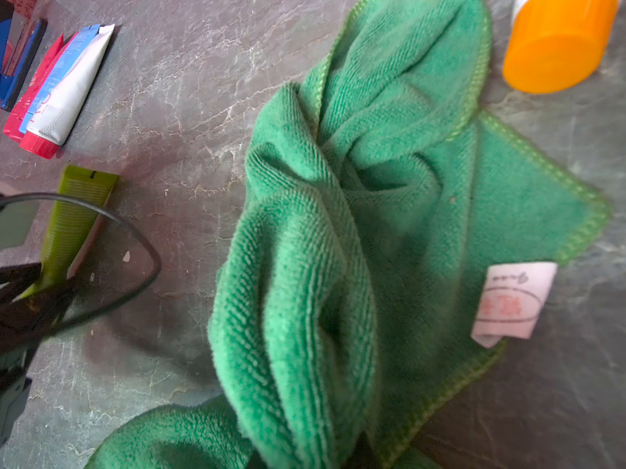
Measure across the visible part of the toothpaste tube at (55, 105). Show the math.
Actual span ≈ 16.8 cm
Opposite edges: (33, 153), (95, 25)
Span in pixels = √((95 − 33)² + (153 − 25)²) = 142 px
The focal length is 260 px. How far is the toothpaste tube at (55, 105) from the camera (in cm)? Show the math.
Depth = focal length × actual span / span in pixels = 260 × 16.8 / 142 = 30.8 cm
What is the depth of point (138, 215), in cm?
21.7
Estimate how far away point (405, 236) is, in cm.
11.0
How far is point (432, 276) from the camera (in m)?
0.10
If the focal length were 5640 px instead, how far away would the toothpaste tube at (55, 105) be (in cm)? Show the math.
Depth = focal length × actual span / span in pixels = 5640 × 16.8 / 142 = 667.3 cm
